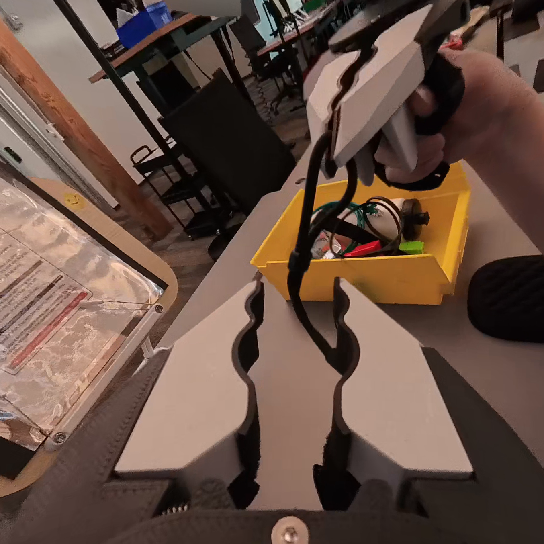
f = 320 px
<question>Given the spot at pixel column 214, row 394 and the spot at pixel column 440, row 41, return the one closer to the camera.
a: the spot at pixel column 440, row 41 b: the spot at pixel column 214, row 394</question>
<answer>b</answer>
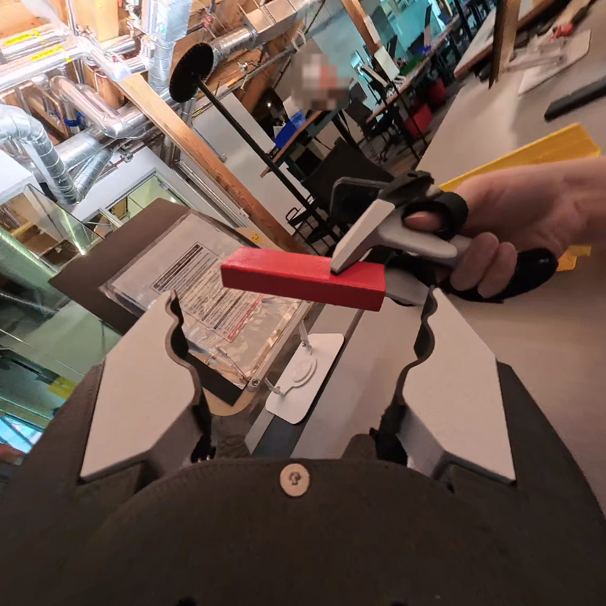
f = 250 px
<question>Given the spot at pixel column 142, row 288 and the red rectangular block near column 295, row 278, return the one closer to the camera.
a: the red rectangular block near column 295, row 278 b: the spot at pixel column 142, row 288</question>
<answer>a</answer>
